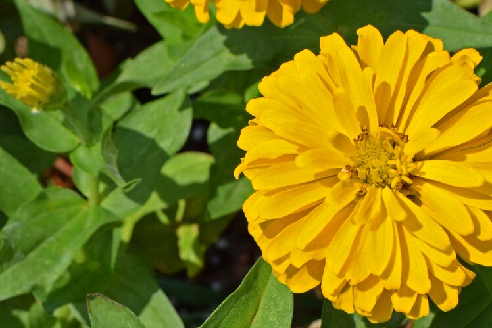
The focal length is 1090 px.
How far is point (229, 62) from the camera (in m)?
0.281
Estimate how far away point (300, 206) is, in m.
0.225
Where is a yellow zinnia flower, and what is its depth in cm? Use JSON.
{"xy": [382, 171], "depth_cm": 23.1}
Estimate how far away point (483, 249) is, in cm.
22.3
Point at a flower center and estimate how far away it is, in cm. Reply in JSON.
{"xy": [380, 160], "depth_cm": 23.2}
